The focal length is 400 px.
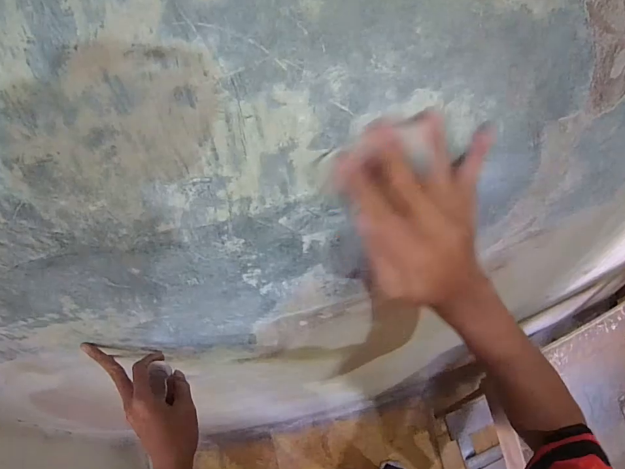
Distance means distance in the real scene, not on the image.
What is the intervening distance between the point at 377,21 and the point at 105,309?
327 millimetres

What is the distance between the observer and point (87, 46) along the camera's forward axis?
5.26 inches

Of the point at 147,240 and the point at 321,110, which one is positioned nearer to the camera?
the point at 321,110

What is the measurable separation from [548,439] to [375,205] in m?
0.351

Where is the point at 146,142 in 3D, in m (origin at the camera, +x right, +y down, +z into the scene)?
(-0.084, -0.047, 0.189)

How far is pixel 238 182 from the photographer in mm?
237

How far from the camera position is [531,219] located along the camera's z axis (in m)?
0.417

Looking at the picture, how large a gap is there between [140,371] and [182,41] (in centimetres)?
38.5

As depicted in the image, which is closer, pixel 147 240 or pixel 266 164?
pixel 266 164

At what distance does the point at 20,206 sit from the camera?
197mm

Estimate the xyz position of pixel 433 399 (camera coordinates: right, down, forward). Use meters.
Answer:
(0.487, 0.656, 1.456)

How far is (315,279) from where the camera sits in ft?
1.261

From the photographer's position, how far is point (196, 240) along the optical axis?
0.277m

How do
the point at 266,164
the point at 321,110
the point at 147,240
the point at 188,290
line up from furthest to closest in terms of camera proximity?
the point at 188,290 > the point at 147,240 > the point at 266,164 > the point at 321,110

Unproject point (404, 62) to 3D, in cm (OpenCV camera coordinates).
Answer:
(4.9, -8.8, 19.1)

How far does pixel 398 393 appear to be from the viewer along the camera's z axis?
1464 mm

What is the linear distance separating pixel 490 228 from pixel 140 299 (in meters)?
0.356

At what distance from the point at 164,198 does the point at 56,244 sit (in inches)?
3.63

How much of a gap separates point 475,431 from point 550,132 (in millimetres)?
1271

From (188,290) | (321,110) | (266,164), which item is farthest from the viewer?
(188,290)

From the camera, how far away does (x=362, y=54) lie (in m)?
0.180

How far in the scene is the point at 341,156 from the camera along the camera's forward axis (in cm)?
23.7
